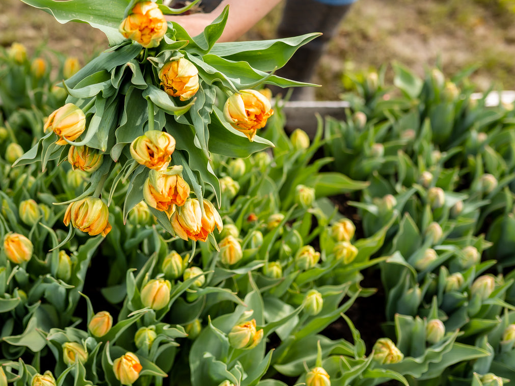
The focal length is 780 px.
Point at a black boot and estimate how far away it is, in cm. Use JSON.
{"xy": [314, 50], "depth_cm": 185.5}
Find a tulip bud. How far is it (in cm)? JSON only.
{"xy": [248, 111], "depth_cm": 88.8}
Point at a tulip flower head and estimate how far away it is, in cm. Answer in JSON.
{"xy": [195, 220], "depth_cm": 90.0}
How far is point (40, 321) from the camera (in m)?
1.13
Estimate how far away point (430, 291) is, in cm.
129.0
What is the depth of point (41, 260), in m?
1.15
